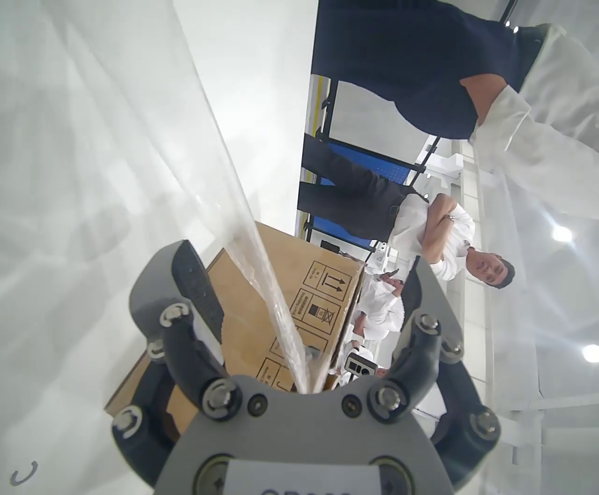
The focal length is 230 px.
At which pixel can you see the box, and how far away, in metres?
(299,300), 0.241 metres

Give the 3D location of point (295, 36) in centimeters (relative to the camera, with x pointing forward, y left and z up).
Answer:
(23.2, 0.9, 23.0)

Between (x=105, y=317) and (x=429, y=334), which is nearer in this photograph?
(x=429, y=334)

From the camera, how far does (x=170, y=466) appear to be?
4.7 centimetres

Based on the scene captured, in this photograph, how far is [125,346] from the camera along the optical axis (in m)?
0.18

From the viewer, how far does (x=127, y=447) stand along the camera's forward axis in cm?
5.7

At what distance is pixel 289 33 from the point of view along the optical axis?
22.1cm

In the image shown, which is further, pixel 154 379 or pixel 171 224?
pixel 171 224

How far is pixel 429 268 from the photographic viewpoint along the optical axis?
0.11m

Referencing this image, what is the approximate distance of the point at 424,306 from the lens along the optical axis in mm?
87

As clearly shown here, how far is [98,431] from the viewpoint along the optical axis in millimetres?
176

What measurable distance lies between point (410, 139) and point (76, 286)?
96.29 inches

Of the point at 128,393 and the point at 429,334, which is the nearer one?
the point at 429,334

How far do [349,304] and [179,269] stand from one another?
207 millimetres

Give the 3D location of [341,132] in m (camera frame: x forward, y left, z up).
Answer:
(2.253, -0.383, 1.176)

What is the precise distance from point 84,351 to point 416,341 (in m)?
0.20

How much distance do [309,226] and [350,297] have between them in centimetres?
314.2

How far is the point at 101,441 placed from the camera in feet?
0.60
